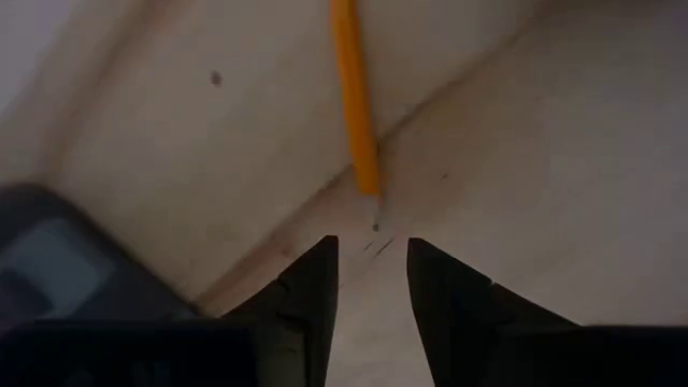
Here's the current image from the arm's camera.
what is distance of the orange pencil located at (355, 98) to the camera Somewhere near 11.0 centimeters.
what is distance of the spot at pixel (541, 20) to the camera Somewhere near 10.0 centimeters.
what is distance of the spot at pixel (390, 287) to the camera Somewhere near 13.5 centimeters.
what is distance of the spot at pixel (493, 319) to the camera Somewhere near 6.0 centimeters.
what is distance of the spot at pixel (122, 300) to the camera Somewhere near 12.5 centimeters.
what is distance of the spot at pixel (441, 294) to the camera Somewhere near 7.9 centimeters.
